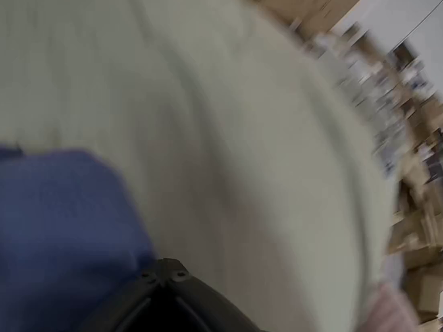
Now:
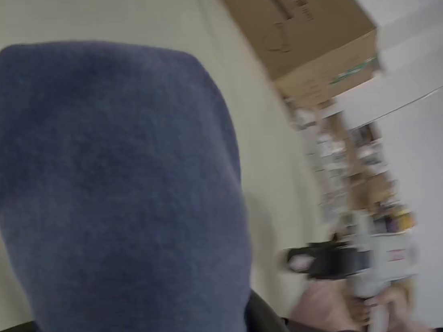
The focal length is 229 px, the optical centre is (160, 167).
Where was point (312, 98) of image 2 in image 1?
[322, 16]
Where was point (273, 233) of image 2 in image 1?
[252, 250]
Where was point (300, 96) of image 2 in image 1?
[306, 15]
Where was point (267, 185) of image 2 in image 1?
[230, 142]
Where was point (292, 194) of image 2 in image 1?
[315, 145]
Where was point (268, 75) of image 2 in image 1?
out of view
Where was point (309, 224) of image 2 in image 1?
[361, 187]
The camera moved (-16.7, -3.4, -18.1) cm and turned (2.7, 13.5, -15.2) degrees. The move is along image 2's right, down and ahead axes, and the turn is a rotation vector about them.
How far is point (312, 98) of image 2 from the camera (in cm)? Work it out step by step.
Match in image 1: (322, 16)
Lens distortion: too large to triangulate
Depth ~ 92.9 cm
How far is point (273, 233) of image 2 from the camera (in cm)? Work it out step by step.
Match in image 1: (252, 250)
Lens distortion: too large to triangulate
Depth ~ 32.4 cm
